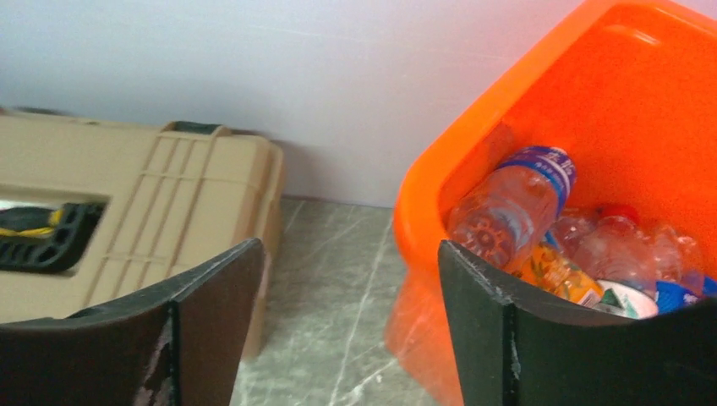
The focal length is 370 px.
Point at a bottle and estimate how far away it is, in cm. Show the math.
Location: (501, 219)
Endpoints: (486, 178), (549, 225)
Size in the image = sqrt((549 - 486)^2 + (225 - 178)^2) = 79 px
True size ≈ 6.0 cm
Distance from the camera = focal length * true size / size in the image = 370 * 6.0 / 79 = 28.1 cm
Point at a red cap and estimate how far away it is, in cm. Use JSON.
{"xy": [623, 211], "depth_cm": 36.4}
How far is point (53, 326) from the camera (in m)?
0.058
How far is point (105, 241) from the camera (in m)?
0.316
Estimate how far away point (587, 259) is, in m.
0.330
